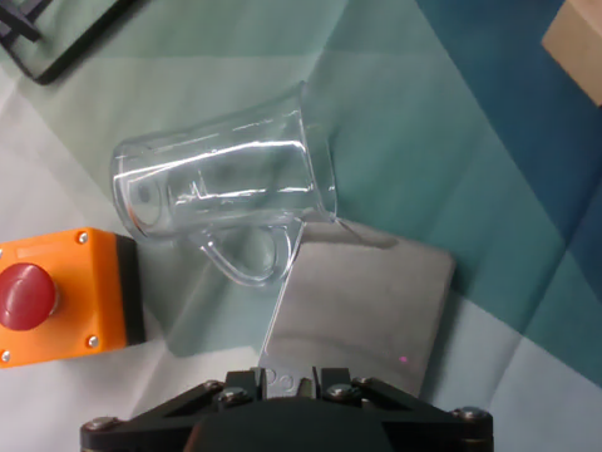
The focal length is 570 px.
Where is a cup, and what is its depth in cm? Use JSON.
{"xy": [220, 176], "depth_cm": 36.2}
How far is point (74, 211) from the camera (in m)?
0.425
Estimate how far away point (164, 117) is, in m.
0.425
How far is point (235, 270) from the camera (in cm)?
39.7
